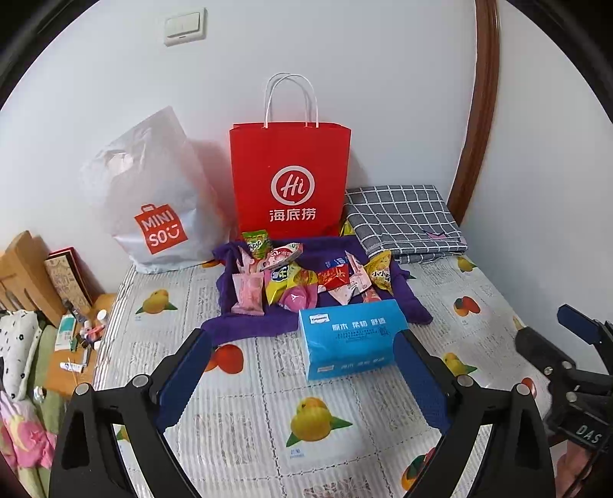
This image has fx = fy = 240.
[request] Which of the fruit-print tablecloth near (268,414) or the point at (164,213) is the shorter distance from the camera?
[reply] The fruit-print tablecloth near (268,414).
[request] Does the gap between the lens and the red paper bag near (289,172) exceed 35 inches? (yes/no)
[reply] No
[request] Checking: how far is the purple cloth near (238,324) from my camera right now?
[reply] Around 33.5 centimeters.
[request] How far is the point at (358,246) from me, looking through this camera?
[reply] 51.6 centimeters.
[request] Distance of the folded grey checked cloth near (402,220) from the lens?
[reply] The folded grey checked cloth near (402,220) sits about 55.8 centimeters away.
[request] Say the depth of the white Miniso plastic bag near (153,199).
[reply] 34.2 centimeters or so.
